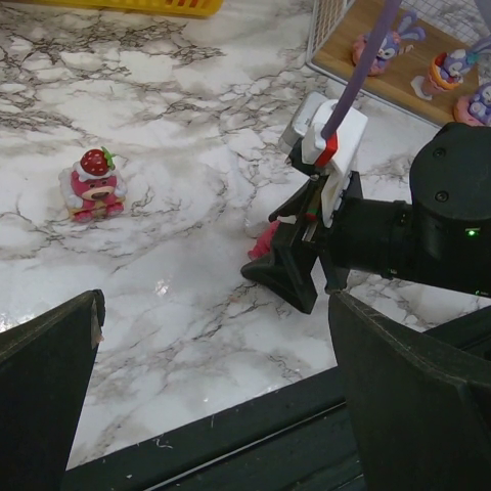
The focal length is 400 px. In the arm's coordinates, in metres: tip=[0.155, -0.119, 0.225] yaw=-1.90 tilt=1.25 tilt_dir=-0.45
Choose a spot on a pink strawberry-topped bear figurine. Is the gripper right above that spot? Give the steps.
Pink strawberry-topped bear figurine: pixel (93, 189)
Where the gripper would land: (136, 354)
Error right in the image ≈ -0.050 m
Error up in the image ≈ 0.125 m
Image right, in the arm's axes = (cos(yaw), sin(yaw)) = (cos(-1.90), sin(-1.90)) = (-0.323, -0.946)
Image up, in the arm's axes = (-sin(yaw), cos(yaw)) = (0.946, -0.323)
Move = error right · image right + error up · image up = -0.050 · (-0.323, -0.946) + 0.125 · (0.946, -0.323) = (0.134, 0.007) m
Goal = tip + move = (0.155, -0.119) + (0.134, 0.007) = (0.289, -0.112) m
Length of the move = √(0.134² + 0.007²) = 0.134 m
Lined up (within 0.02 m)? 0.134 ≥ 0.02, so no
